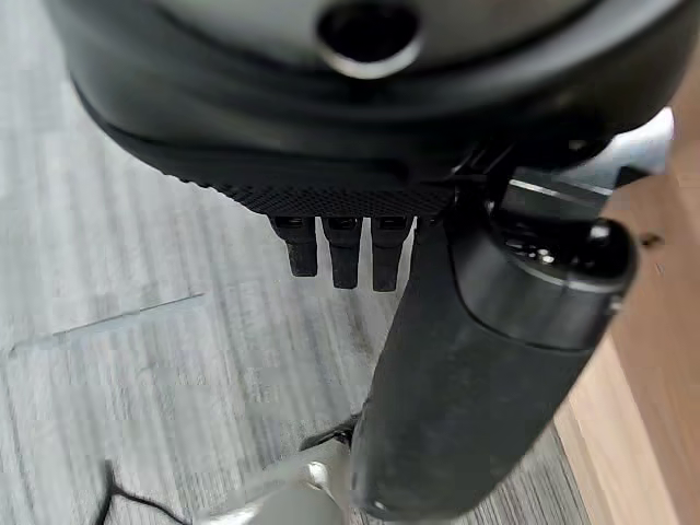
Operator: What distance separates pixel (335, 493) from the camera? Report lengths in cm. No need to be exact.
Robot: approximately 29 centimeters
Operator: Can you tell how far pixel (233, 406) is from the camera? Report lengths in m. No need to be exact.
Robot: approximately 0.54 meters
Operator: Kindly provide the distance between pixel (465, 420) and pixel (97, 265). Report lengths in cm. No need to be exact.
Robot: approximately 67 centimeters
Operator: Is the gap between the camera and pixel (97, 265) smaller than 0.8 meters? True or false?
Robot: true
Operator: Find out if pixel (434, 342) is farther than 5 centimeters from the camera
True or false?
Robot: true
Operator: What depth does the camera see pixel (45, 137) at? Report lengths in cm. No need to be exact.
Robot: approximately 57 centimeters
